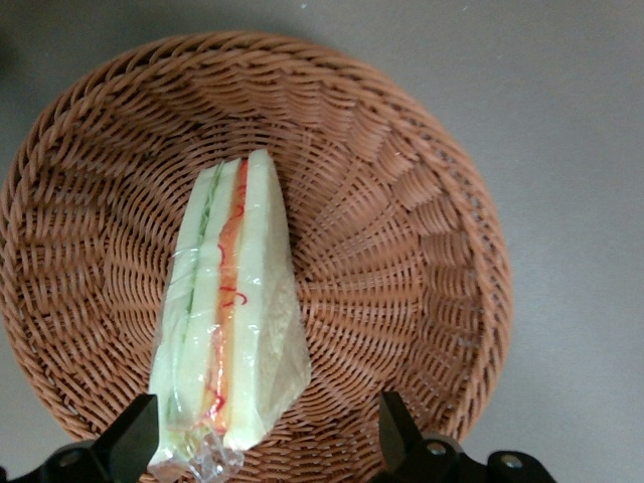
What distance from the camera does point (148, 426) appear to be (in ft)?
0.420

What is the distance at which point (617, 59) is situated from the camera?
221 mm

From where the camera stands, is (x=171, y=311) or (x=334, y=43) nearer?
(x=171, y=311)

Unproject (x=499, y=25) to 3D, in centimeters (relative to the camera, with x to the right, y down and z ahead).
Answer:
(10.0, -12.6, 22.1)

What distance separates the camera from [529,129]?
23.4cm

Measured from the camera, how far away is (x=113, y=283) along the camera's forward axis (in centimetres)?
26.2

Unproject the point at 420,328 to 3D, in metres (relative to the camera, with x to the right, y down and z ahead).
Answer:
(0.062, 0.053, 0.254)

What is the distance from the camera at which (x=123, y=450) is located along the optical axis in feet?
0.362

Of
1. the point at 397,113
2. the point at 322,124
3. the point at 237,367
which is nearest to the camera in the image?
the point at 237,367

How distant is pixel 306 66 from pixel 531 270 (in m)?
0.190

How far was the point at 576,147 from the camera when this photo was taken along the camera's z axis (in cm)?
23.4

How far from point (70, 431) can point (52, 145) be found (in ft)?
0.586

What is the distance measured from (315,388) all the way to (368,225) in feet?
0.396

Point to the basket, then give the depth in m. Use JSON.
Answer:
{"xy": [404, 253], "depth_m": 0.242}

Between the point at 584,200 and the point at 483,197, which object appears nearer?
the point at 483,197

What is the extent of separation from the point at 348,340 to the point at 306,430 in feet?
0.249

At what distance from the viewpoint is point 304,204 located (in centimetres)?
24.2

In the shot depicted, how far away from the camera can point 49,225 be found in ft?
0.753
